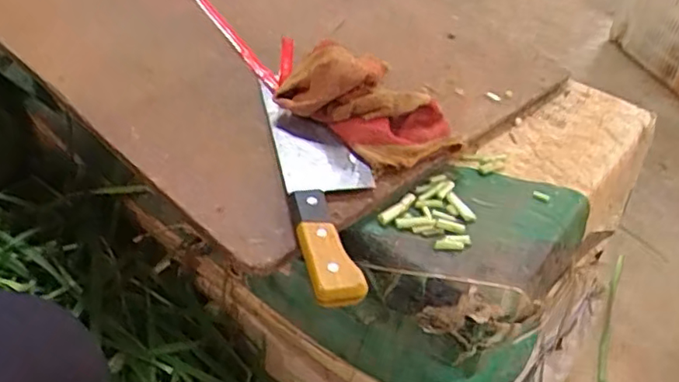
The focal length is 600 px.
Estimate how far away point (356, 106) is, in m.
0.465
